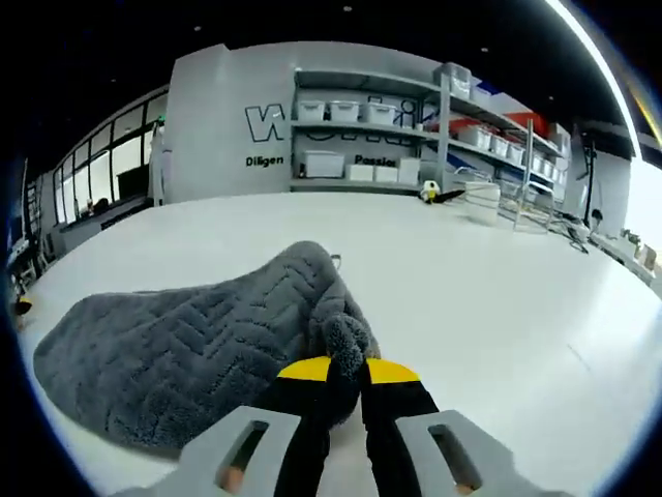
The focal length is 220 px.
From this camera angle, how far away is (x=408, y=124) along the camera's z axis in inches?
89.73

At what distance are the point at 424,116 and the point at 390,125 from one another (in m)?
0.873

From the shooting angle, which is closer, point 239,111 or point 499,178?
point 239,111

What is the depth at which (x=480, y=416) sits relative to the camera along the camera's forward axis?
98 mm

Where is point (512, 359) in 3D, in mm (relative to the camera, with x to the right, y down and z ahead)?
(152, 90, 138)

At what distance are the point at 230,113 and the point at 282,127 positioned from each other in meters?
0.707

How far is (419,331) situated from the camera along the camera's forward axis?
7.21 inches

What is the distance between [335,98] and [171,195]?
92.44 inches

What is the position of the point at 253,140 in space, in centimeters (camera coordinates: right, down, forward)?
(-105.2, -139.9, 213.2)

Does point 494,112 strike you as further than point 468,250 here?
Yes

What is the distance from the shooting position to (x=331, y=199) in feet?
2.484

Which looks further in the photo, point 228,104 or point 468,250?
point 228,104

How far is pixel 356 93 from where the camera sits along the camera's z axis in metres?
2.043

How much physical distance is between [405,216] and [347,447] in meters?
0.555

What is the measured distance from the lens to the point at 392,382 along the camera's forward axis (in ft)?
0.271

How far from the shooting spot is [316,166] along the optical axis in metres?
2.037

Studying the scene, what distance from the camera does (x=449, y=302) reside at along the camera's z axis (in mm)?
222

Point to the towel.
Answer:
(176, 348)
